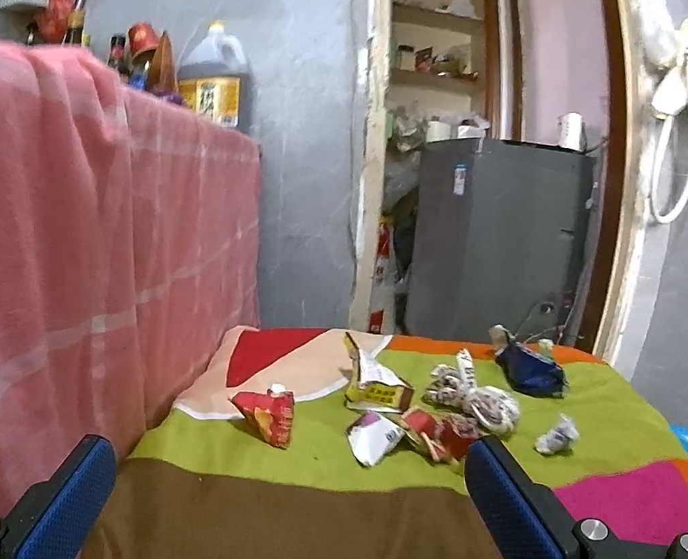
(1) Measure the red packet @ (267, 417) to the torn white paper @ (372, 439), straight line. Reply in plain English.
Solution: Between the red packet @ (267, 417) and the torn white paper @ (372, 439), the distance is 7.4 centimetres.
(2) Measure point (553, 532) to point (23, 417), straight line. Reply in plain English.
Solution: Between point (553, 532) and point (23, 417), the distance is 16.7 centimetres.
(3) Measure point (120, 196) to point (454, 401), straight line. Reply in plain English.
Solution: Between point (120, 196) and point (454, 401), the distance is 30.9 centimetres.
(4) Measure point (61, 372) to point (81, 490), straight line. Reply in plain English.
Solution: Between point (61, 372) and point (81, 490), the distance is 9.9 centimetres.
